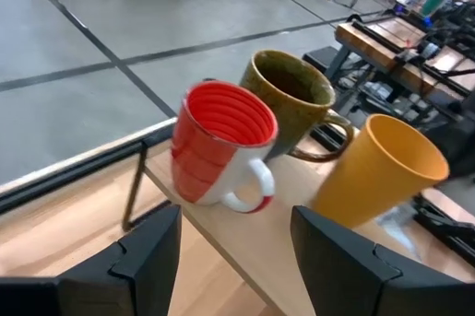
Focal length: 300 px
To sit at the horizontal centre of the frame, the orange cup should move left.
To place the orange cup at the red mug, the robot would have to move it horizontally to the left in the image.
